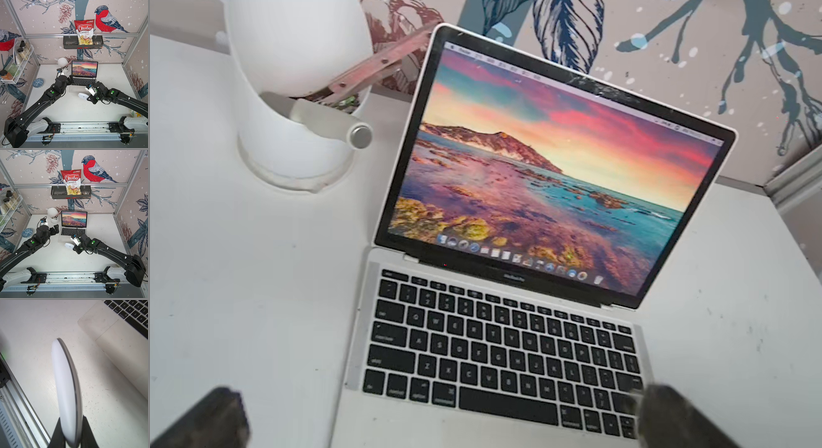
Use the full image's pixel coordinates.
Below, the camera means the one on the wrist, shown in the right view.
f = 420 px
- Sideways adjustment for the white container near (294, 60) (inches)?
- 5.5in left, more or less.
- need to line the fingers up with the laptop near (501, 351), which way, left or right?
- It's right for the laptop near (501, 351).
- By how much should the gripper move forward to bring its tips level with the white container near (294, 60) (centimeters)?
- 32.7cm from the fingertips.
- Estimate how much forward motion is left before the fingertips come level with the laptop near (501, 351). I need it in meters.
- Around 0.211m forward.
